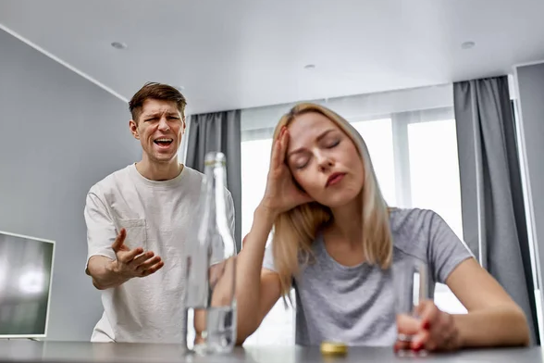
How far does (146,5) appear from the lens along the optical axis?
330cm

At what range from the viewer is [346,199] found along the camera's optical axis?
1.09 m

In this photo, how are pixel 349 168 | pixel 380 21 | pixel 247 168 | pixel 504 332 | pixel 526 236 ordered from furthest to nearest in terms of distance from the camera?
pixel 247 168 → pixel 526 236 → pixel 380 21 → pixel 349 168 → pixel 504 332

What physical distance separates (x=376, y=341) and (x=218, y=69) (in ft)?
11.4

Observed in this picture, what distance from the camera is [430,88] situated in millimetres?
4657

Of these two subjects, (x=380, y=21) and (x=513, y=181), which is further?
(x=513, y=181)

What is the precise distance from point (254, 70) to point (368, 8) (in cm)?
120

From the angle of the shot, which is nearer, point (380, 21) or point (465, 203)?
point (380, 21)

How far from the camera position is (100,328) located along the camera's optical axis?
6.32 ft

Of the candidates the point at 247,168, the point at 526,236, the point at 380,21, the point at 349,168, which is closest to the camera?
the point at 349,168

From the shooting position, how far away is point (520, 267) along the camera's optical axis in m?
4.03

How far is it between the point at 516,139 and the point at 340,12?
79.6 inches

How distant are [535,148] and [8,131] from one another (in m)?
3.85

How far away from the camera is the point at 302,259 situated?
1200 millimetres

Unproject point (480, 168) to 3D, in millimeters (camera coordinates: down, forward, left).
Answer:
(-111, 4303, -1728)

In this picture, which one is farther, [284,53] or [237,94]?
[237,94]

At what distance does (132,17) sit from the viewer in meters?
3.44

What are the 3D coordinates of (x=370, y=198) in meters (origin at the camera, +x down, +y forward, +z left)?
(0.04, 1.11, -0.21)

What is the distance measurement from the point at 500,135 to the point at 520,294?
1.29 metres

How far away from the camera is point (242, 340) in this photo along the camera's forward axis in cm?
107

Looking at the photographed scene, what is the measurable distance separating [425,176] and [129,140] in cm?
270

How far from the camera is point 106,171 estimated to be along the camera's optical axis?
14.6 ft

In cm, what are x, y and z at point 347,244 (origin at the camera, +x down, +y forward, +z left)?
(15, 120, -17)
